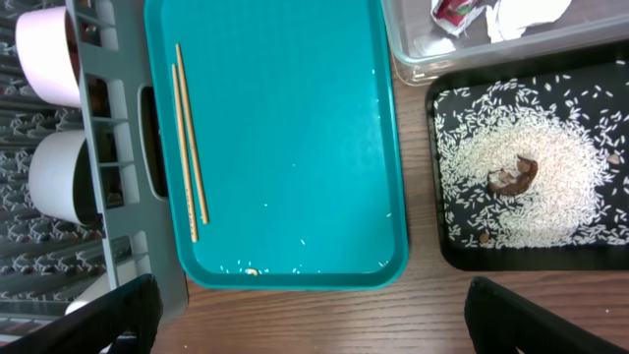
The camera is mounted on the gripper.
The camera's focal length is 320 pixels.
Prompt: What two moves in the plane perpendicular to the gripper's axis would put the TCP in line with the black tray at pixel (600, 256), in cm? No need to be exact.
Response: right by 27 centimetres, down by 12 centimetres

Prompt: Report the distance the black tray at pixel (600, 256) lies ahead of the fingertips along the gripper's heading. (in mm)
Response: 166 millimetres

